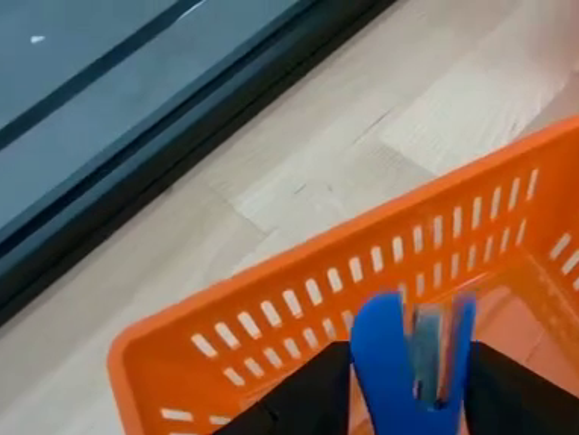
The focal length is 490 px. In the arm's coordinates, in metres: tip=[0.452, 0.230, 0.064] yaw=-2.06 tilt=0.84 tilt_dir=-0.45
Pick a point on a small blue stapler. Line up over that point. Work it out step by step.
Small blue stapler: pixel (411, 385)
Where the gripper would land: (404, 363)
Offset right in the image ≈ 0.001 m
Offset up in the image ≈ -0.008 m
Image right, in the arm's axes = (cos(yaw), sin(yaw)) = (cos(-2.06), sin(-2.06)) = (-0.470, -0.883)
Image up, in the arm's axes = (-sin(yaw), cos(yaw)) = (0.883, -0.470)
Move = offset right × image right + offset up × image up = 0.001 × (-0.470, -0.883) + (-0.008) × (0.883, -0.470) = (-0.008, 0.003) m
Goal = tip + move = (0.452, 0.230) + (-0.008, 0.003) = (0.444, 0.233) m
Distance to move = √((-0.008)² + 0.003²) = 0.009 m
Lined up to begin with (within 0.02 m)? 0.009 < 0.02, so yes
